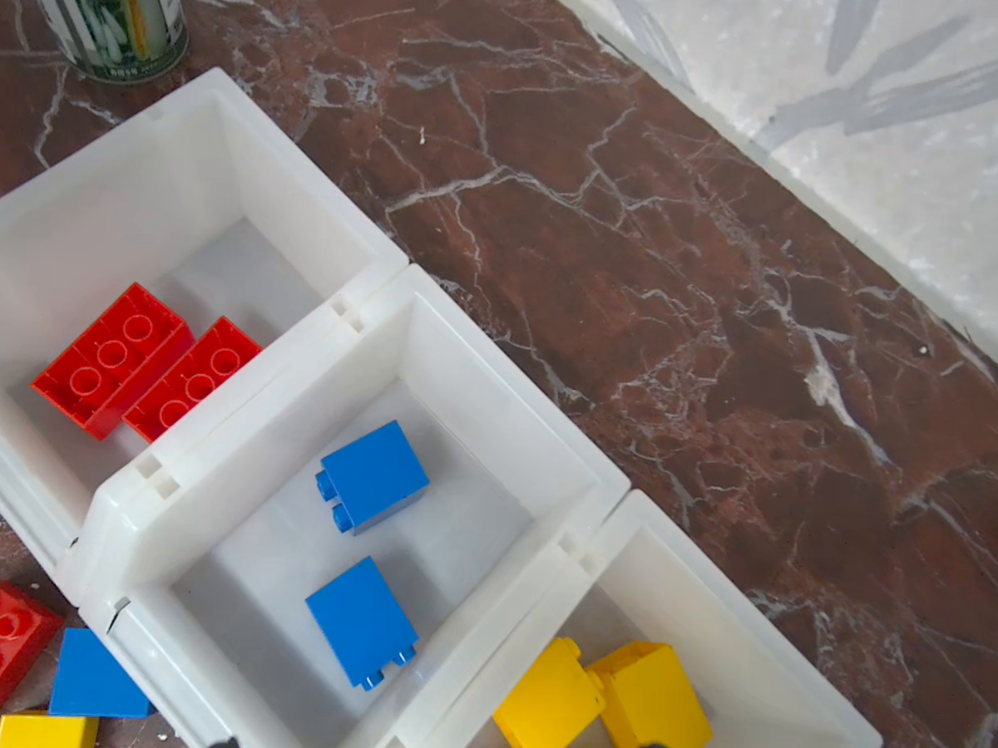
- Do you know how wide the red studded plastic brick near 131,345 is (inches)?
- Approximately 1.5 in.
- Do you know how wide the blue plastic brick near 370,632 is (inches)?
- Approximately 1.2 in.
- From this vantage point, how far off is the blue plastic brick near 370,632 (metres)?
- About 0.231 m.
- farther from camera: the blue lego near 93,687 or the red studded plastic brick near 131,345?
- The red studded plastic brick is more distant.
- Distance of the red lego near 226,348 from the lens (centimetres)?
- Roughly 26.7 cm from the viewpoint.
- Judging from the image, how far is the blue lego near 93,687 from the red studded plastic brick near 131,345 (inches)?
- They're about 5.6 in apart.
